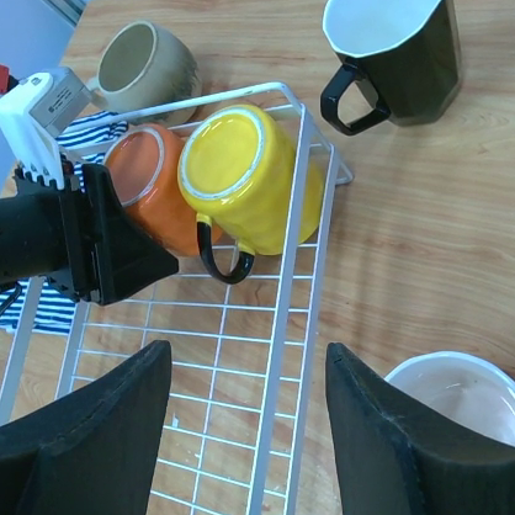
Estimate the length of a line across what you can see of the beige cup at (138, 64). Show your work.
Physical size ≈ 10.5 cm
Edges: (97, 74), (191, 53)
Apparent size = √((191 − 97)² + (74 − 53)²) = 96 px
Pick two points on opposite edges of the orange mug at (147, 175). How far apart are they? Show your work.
Physical size ≈ 9.1 cm
Edges: (139, 126), (159, 242)
Apparent size = √((159 − 139)² + (242 − 126)²) = 118 px
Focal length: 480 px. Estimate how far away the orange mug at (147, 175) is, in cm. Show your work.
Distance from the camera = focal length × physical size / apparent size = 480 × 9.1 / 118 = 37.0 cm
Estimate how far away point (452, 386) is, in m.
0.335
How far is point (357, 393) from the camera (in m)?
0.101
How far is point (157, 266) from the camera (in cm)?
39.2
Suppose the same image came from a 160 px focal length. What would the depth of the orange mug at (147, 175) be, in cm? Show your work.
Distance from the camera = focal length × physical size / apparent size = 160 × 9.1 / 118 = 12.3 cm
